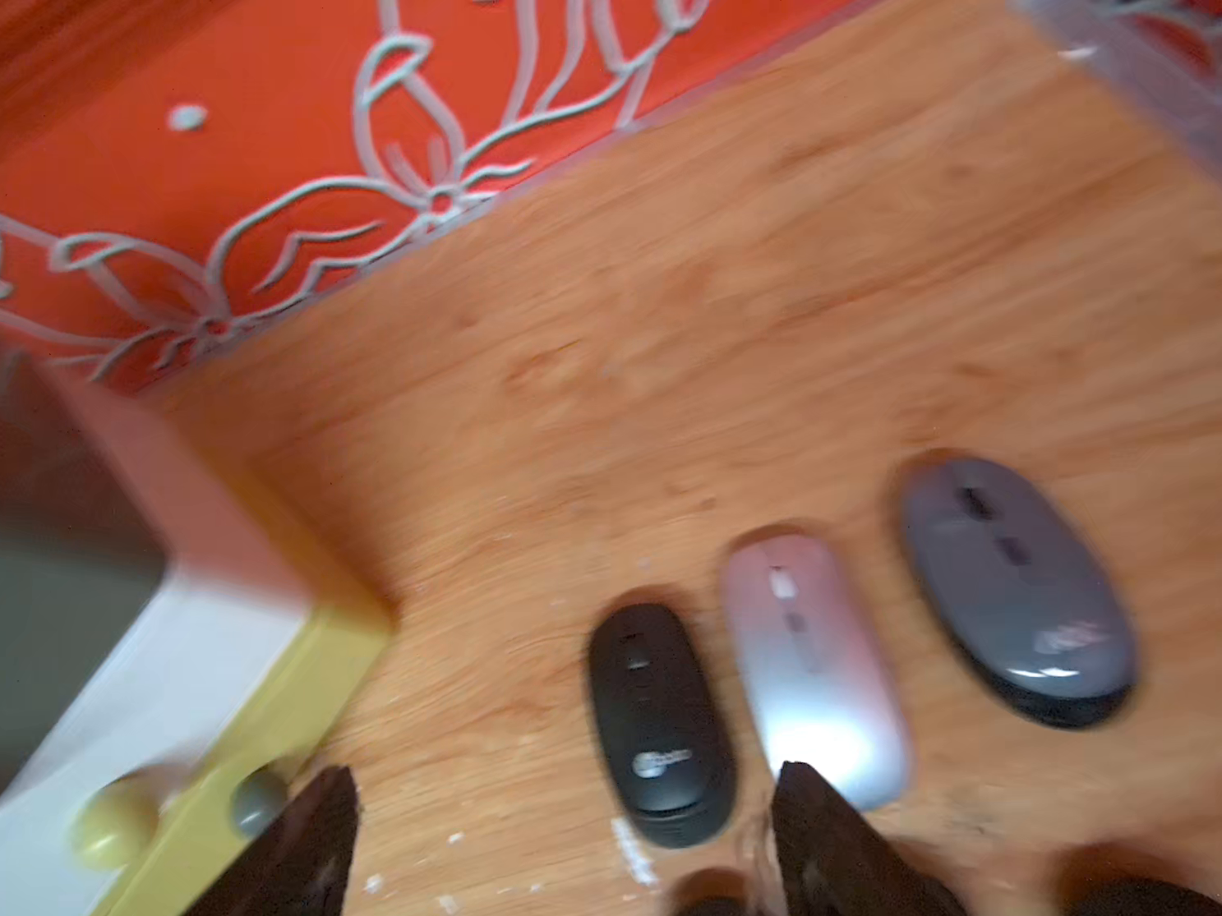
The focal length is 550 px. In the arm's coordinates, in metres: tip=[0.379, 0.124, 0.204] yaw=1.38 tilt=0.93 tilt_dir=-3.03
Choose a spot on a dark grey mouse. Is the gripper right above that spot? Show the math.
Dark grey mouse: at (1020, 593)
Spot straight below the gripper: (716, 766)
Offset right in the picture ≈ 0.123 m
Offset up in the picture ≈ 0.060 m
Picture right, in the arm's axes = (cos(yaw), sin(yaw)) = (cos(1.38), sin(1.38)) = (0.190, 0.982)
Picture up, in the arm's axes = (-sin(yaw), cos(yaw)) = (-0.982, 0.190)
Move = offset right × picture right + offset up × picture up = 0.123 × (0.190, 0.982) + 0.060 × (-0.982, 0.190) = (-0.036, 0.132) m
Goal = tip + move = (0.379, 0.124) + (-0.036, 0.132) = (0.343, 0.256) m
Length of the move = √((-0.036)² + 0.132²) = 0.137 m
Lined up (within 0.02 m)? 0.137 ≥ 0.02, so no
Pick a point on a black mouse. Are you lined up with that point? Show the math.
Black mouse: at (658, 720)
Spot straight below the gripper: (716, 766)
Offset right in the picture ≈ -0.024 m
Offset up in the picture ≈ 0.017 m
Picture right, in the arm's axes = (cos(yaw), sin(yaw)) = (cos(1.38), sin(1.38)) = (0.190, 0.982)
Picture up, in the arm's axes = (-sin(yaw), cos(yaw)) = (-0.982, 0.190)
Move = offset right × picture right + offset up × picture up = -0.024 × (0.190, 0.982) + 0.017 × (-0.982, 0.190) = (-0.021, -0.020) m
Goal = tip + move = (0.379, 0.124) + (-0.021, -0.020) = (0.358, 0.104) m
Length of the move = √((-0.021)² + (-0.020)²) = 0.029 m
Lined up (within 0.02 m)? 0.029 ≥ 0.02, so no
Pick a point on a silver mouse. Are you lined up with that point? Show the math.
Silver mouse: at (817, 679)
Spot straight below the gripper: (716, 766)
Offset right in the picture ≈ 0.044 m
Offset up in the picture ≈ 0.033 m
Picture right, in the arm's axes = (cos(yaw), sin(yaw)) = (cos(1.38), sin(1.38)) = (0.190, 0.982)
Picture up, in the arm's axes = (-sin(yaw), cos(yaw)) = (-0.982, 0.190)
Move = offset right × picture right + offset up × picture up = 0.044 × (0.190, 0.982) + 0.033 × (-0.982, 0.190) = (-0.024, 0.049) m
Goal = tip + move = (0.379, 0.124) + (-0.024, 0.049) = (0.355, 0.173) m
Length of the move = √((-0.024)² + 0.049²) = 0.055 m
Lined up (within 0.02 m)? 0.055 ≥ 0.02, so no
